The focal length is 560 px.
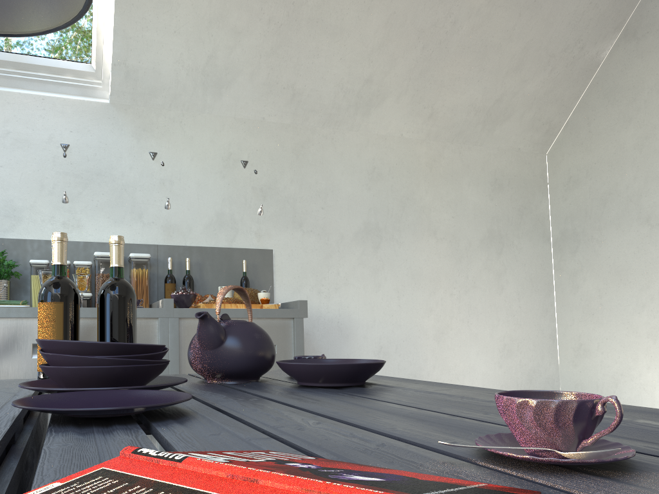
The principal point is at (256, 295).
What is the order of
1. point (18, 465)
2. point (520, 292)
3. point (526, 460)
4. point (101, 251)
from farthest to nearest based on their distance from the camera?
point (520, 292) > point (101, 251) > point (18, 465) > point (526, 460)

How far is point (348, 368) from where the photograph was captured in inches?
42.4

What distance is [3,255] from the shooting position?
10.6 ft

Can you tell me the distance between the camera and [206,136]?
3696mm

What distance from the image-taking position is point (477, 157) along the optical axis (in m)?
4.38

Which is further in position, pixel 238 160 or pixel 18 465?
pixel 238 160

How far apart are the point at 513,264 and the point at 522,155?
900mm

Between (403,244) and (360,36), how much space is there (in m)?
1.44

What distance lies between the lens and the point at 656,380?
3.73 m

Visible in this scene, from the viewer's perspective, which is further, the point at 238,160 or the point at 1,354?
the point at 238,160

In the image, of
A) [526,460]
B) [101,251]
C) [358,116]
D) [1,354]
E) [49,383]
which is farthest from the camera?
[358,116]

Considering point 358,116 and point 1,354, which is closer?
point 1,354

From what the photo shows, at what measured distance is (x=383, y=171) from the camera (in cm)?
410

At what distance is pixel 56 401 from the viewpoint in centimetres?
79

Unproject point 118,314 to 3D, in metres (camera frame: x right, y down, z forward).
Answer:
(-0.33, 0.05, 1.29)

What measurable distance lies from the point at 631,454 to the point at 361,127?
3.88m

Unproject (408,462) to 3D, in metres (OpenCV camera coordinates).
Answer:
(0.12, 0.14, 0.47)

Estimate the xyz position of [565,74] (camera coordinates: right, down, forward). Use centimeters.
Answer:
(225, -162, 412)

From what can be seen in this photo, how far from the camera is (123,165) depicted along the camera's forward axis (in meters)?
3.51

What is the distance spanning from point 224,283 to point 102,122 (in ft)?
4.09

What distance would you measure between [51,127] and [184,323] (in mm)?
1483

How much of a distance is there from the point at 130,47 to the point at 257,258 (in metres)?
1.48

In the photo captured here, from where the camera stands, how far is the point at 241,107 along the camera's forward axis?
373 centimetres
